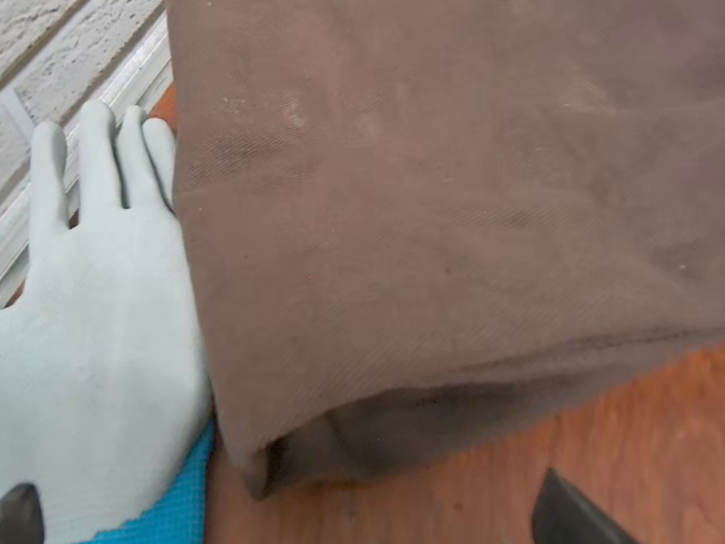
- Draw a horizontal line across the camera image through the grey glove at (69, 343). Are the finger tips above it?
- no
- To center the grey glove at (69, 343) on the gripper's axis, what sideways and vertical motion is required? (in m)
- 0.076 m to the left, 0.025 m down
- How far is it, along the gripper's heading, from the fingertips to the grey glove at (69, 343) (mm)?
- 70 mm
